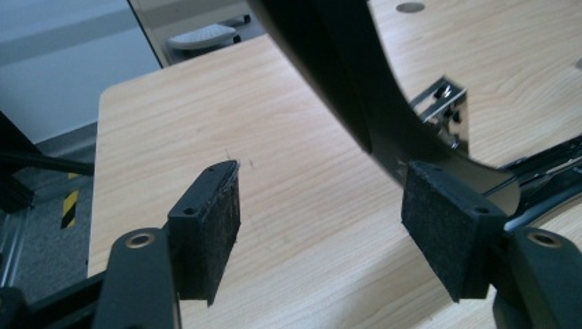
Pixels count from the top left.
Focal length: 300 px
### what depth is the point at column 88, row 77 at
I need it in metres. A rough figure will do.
1.25 m.

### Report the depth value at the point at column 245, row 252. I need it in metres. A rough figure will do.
0.25 m.

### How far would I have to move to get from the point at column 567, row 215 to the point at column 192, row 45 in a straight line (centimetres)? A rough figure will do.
197 cm.

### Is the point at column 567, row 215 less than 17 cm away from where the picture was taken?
No.

